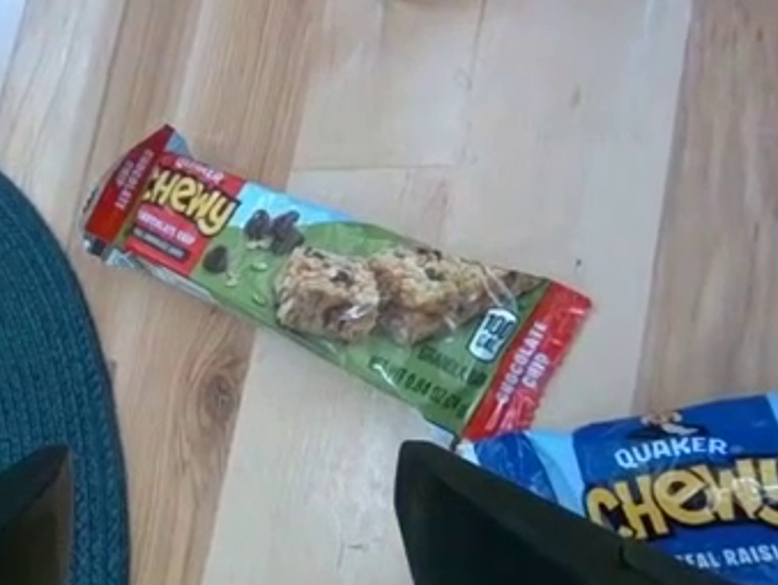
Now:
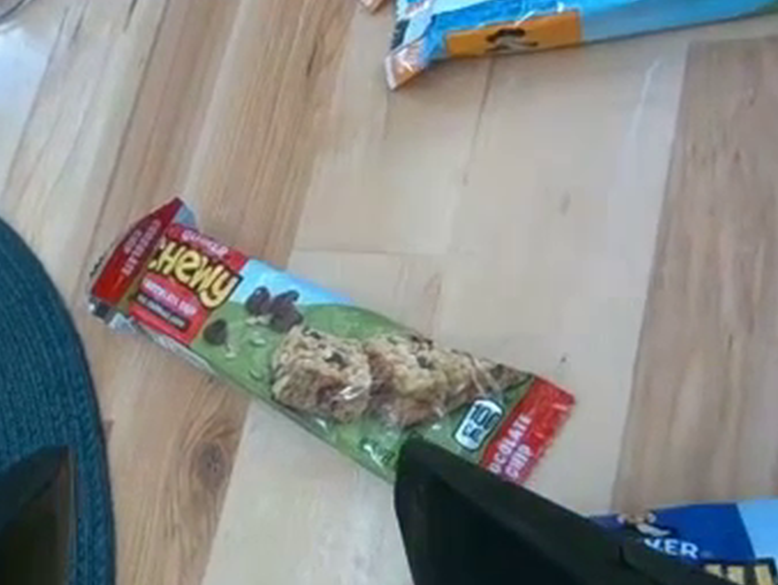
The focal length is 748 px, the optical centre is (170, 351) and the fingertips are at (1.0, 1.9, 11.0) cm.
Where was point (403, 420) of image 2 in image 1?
[414, 335]
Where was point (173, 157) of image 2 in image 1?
[162, 84]
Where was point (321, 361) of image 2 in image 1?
[326, 282]
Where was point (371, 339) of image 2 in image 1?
[377, 255]
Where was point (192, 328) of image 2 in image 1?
[191, 257]
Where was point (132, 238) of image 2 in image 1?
[124, 170]
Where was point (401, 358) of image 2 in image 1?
[409, 271]
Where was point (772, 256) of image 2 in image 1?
out of view
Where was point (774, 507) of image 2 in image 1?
out of view
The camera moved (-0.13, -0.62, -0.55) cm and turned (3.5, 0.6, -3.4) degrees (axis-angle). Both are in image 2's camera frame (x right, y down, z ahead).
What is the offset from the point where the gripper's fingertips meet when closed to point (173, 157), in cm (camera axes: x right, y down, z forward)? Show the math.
In image 1: (162, 84)
Lens distortion: small
Corrected for the turn = (162, 84) rotated by (-3.5, -0.6, 3.4) degrees = (169, 134)
Shift in y = 134 − 157 = -23 px
Pixels from centre = 134 − 351 = -217 px
Depth = (focal length × move down − pixels from centre × move ahead) ÷ shift = (748 × (-0.62) − (-217) × (-0.55)) ÷ (-23) = (-463.76 − 119.35) ÷ (-23) = -583.11 ÷ (-23) = 25.4 cm
Right of the camera = (x − centre x) × depth ÷ focal length = (173 − 170) × 25.4 ÷ 748 = 0.1 cm
Down from the camera = (y − centre y) × depth ÷ focal length = (157 − 351) × 25.4 ÷ 748 = -6.6 cm
Offset = (right, down, depth) − fingertips = (0.1, -6.6, 25.4) − (1.0, 1.9, 11.0) = (-0.9, -8.5, 14.4) cm
Between the fingers? no
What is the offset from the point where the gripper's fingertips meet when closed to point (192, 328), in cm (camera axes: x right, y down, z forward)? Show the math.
In image 1: (191, 257)
Lens distortion: small
Corrected for the turn = (191, 257) rotated by (-3.5, -0.6, 3.4) degrees = (187, 304)
Shift in y = 304 − 328 = -24 px
Pixels from centre = 304 − 351 = -47 px
Depth = (focal length × move down − pixels from centre × move ahead) ÷ shift = (748 × (-0.62) − (-47) × (-0.55)) ÷ (-24) = (-463.76 − 25.85) ÷ (-24) = -489.61 ÷ (-24) = 20.4 cm
Right of the camera = (x − centre x) × depth ÷ focal length = (192 − 170) × 20.4 ÷ 748 = 0.6 cm
Down from the camera = (y − centre y) × depth ÷ focal length = (328 − 351) × 20.4 ÷ 748 = -0.6 cm
Offset = (right, down, depth) − fingertips = (0.6, -0.6, 20.4) − (1.0, 1.9, 11.0) = (-0.4, -2.5, 9.4) cm
Between the fingers? no
